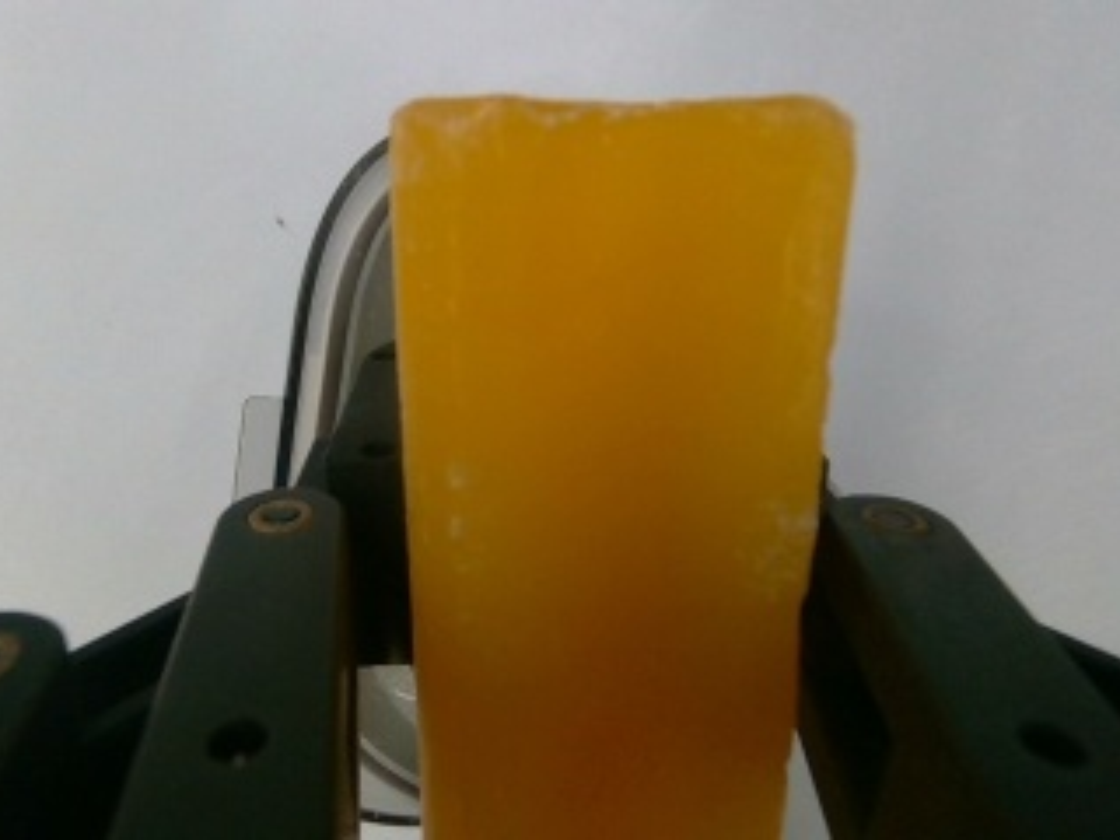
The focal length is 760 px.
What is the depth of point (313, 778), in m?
0.049
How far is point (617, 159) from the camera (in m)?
0.065
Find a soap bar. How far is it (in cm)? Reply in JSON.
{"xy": [621, 232], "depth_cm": 6.6}
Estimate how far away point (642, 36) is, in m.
0.176
